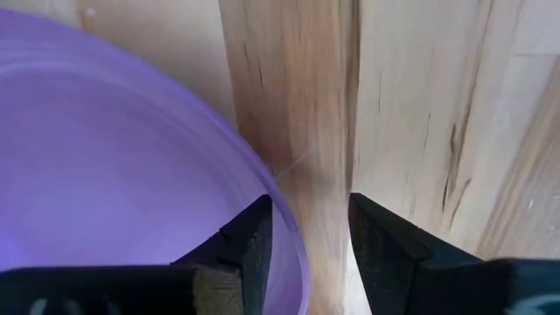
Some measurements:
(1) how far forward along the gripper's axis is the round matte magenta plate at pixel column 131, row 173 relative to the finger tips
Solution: 0.020 m
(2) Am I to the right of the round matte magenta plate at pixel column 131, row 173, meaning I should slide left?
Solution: yes
